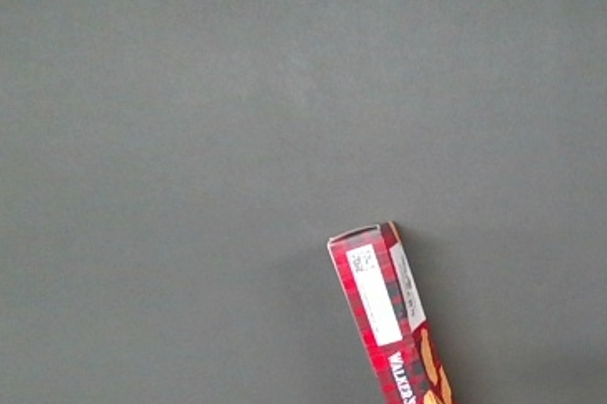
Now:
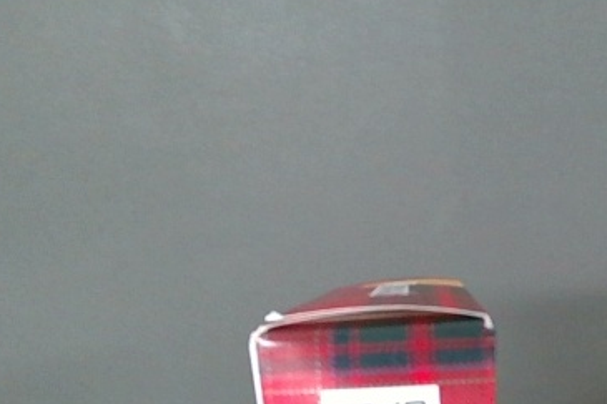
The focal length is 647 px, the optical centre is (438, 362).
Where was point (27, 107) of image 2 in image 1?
[153, 168]
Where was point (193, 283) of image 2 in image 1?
[293, 341]
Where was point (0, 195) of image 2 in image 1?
[120, 249]
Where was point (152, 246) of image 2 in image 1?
[256, 303]
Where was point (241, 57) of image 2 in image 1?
[358, 124]
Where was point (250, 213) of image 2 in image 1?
hidden
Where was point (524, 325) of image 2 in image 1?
out of view
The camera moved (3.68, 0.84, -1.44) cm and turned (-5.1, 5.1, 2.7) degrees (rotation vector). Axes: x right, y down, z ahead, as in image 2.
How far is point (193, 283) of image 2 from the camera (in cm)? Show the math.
Same point in image 1: (293, 341)
Lens distortion: small
Corrected for the turn = (293, 341) rotated by (5.1, -5.1, -2.7) degrees = (228, 290)
Parallax in x = 228 − 193 = 35 px
Pixels from centre = 228 − 438 = -210 px
Depth = (focal length × move right − pixels from centre × move ahead) ÷ parallax = (647 × 3.68 − (-210) × (-1.44)) ÷ 35 = (2380.96 − 302.4) ÷ 35 = 2078.56 ÷ 35 = 59.4 cm
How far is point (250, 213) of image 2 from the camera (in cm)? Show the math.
Same point in image 1: hidden, so can't triangulate
Depth by eye ≈ 56.7 cm
